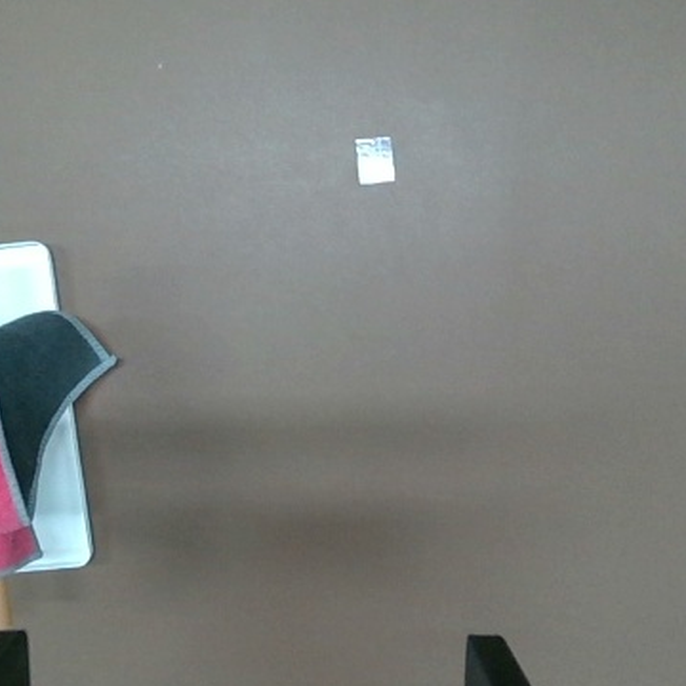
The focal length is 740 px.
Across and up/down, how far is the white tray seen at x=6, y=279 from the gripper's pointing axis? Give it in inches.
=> left by 7.7 and up by 3.7
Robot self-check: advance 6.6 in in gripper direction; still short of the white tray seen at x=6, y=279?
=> yes
